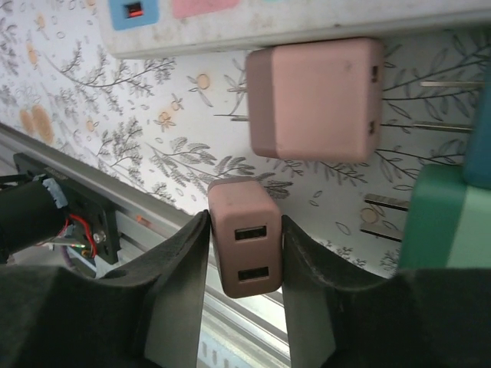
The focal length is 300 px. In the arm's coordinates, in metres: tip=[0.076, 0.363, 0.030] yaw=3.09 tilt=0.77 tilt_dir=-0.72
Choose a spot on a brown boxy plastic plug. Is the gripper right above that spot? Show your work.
Brown boxy plastic plug: pixel (246, 216)
Spot straight below the gripper: (266, 206)
Offset right in the picture ≈ 0.016 m (as if seen from straight overhead; perspective puts the point's pixel left of the landing spot)
Offset up in the picture ≈ 0.017 m (as if seen from straight overhead; perspective puts the point's pixel below the landing spot)
Picture right, in the arm's axes = (cos(yaw), sin(yaw)) = (cos(3.09), sin(3.09)) = (-0.999, 0.052)
Picture up, in the arm's axes = (-sin(yaw), cos(yaw)) = (-0.052, -0.999)
Move = offset right × picture right + offset up × picture up = 0.016 × (-0.999, 0.052) + 0.017 × (-0.052, -0.999) = (-0.017, -0.016) m
New position = tip + move = (0.076, 0.363) + (-0.017, -0.016) = (0.059, 0.347) m
Distance to move = √((-0.017)² + (-0.016)²) = 0.023 m
Lined up (within 0.02 m)? 0.023 ≥ 0.02, so no
